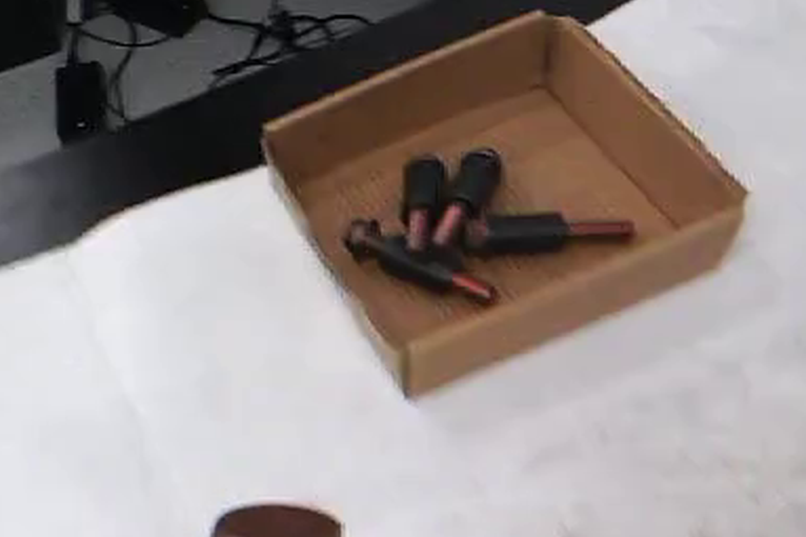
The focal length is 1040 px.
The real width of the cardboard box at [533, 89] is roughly 163 millimetres.
